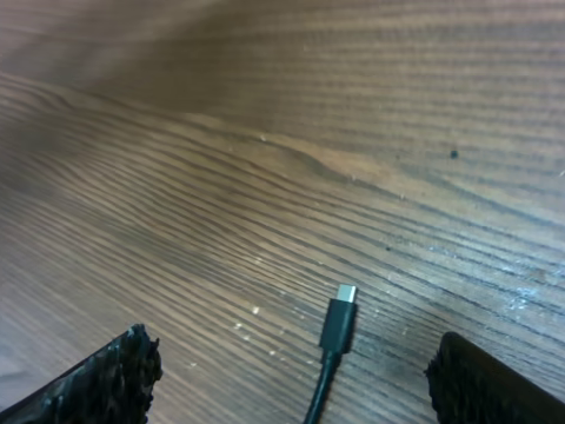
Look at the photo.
What lateral offset do the fingertips have to make up to be aligned with the charger at <338, 318>, in centimetres? -> right 1.5 cm
Give me the depth of the charger at <338, 318>. (Unit: centimetres) -> approx. 15.6 cm
